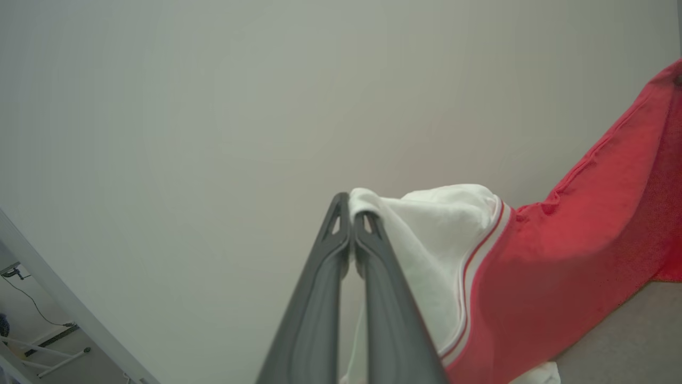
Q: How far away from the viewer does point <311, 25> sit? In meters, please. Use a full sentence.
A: Point <311, 25> has a depth from the camera of 0.392 m.
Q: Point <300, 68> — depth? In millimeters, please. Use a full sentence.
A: Point <300, 68> is at a depth of 400 mm.
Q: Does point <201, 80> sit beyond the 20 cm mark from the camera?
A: yes
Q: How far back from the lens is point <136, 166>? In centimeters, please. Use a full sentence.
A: From where the picture was taken, point <136, 166> is about 39.1 cm away.
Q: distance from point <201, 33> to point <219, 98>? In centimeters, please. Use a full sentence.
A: The Euclidean distance from point <201, 33> to point <219, 98> measures 9.6 cm.
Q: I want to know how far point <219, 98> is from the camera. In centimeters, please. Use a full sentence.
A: In this image, the depth of point <219, 98> is roughly 38.8 cm.
